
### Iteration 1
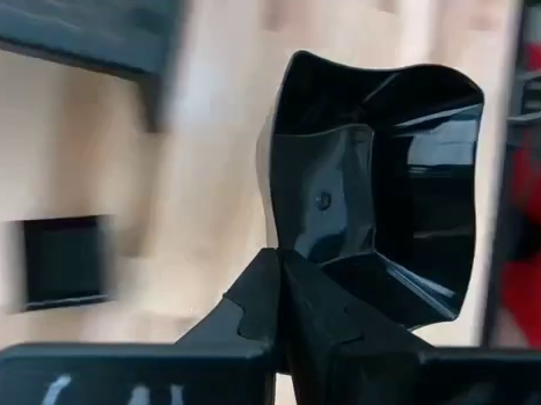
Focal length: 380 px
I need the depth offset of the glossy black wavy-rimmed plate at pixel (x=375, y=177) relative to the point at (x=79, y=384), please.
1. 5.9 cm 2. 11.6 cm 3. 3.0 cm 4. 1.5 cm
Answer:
2.

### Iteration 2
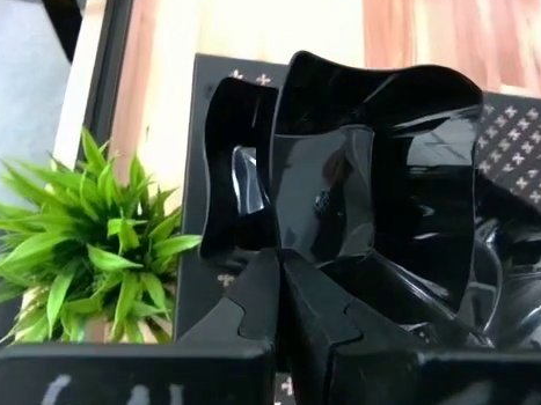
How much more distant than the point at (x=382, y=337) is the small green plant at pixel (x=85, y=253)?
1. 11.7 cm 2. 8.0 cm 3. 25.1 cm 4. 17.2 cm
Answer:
1.
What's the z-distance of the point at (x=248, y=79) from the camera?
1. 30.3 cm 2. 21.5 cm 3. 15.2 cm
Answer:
2.
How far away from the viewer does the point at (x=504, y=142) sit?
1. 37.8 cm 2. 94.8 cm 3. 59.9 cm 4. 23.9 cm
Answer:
4.
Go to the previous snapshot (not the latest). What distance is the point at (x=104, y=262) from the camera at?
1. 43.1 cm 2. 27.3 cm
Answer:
2.
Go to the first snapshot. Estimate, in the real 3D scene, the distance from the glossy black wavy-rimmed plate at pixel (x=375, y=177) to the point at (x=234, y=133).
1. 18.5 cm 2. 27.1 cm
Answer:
1.

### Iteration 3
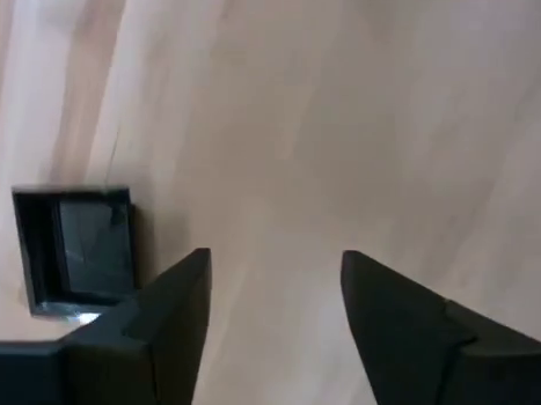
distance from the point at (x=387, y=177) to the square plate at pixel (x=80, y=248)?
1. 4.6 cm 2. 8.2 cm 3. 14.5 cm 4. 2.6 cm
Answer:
3.
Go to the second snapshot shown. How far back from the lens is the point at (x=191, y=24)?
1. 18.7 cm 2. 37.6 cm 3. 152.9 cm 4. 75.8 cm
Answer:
2.
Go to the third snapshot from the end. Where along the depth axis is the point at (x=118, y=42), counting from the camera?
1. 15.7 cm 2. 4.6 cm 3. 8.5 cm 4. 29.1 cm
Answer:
1.
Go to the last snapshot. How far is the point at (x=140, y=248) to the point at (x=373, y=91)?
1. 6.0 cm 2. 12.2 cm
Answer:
2.
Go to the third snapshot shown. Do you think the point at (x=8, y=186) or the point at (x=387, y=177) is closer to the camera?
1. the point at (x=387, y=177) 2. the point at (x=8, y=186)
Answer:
1.
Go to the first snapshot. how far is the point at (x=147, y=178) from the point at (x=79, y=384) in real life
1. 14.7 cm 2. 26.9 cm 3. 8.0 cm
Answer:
2.
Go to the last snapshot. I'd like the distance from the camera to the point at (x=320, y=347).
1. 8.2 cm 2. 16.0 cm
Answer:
2.
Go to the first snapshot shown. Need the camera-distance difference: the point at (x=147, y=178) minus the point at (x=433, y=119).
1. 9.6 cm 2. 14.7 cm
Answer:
2.
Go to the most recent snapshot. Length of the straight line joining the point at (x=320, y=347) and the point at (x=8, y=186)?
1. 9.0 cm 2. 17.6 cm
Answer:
2.
